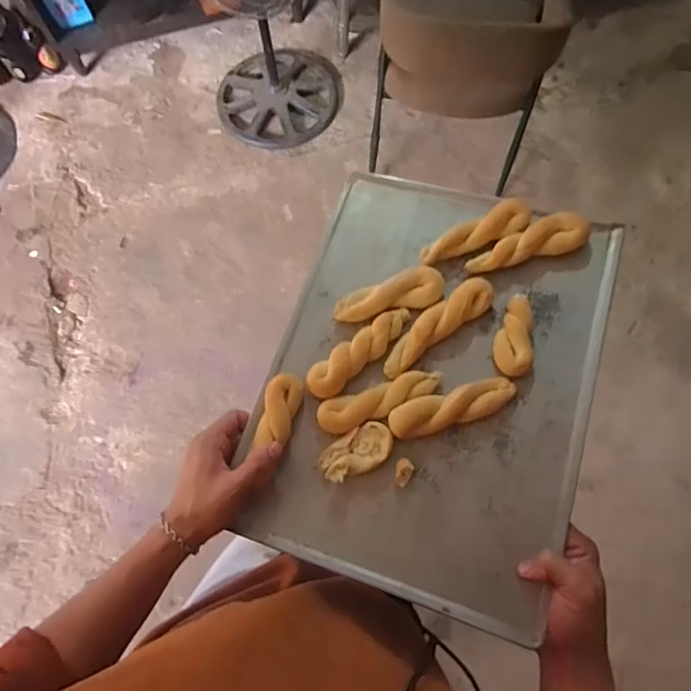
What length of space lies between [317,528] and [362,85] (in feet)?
6.745

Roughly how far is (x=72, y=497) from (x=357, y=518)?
57.48 inches

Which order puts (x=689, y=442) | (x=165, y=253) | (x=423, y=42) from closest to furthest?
(x=423, y=42) < (x=689, y=442) < (x=165, y=253)

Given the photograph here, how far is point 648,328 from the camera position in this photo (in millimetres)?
1770

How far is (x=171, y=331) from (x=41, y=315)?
0.511 metres

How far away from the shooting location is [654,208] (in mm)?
1924

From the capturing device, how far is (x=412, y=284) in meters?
0.559

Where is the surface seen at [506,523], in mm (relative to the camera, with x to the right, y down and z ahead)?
(153, 170, 477)

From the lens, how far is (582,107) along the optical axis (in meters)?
2.134

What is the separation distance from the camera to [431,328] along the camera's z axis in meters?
0.537

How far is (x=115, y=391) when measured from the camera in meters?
1.713

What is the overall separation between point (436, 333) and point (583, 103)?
2.109 meters

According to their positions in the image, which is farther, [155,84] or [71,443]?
[155,84]

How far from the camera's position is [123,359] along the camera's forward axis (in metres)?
1.752

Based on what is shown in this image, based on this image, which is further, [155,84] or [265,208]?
[155,84]

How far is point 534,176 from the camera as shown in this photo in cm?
198.4

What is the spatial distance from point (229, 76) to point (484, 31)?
1213 millimetres

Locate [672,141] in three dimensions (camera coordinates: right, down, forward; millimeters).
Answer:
(1303, -811, 1992)

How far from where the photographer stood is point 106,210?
195.7cm

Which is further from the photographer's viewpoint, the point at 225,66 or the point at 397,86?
the point at 225,66

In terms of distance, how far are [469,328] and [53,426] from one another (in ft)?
5.307

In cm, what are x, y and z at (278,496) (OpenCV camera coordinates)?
(-7.0, 15.7, 52.2)

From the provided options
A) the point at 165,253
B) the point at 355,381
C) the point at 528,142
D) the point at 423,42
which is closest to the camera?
the point at 355,381
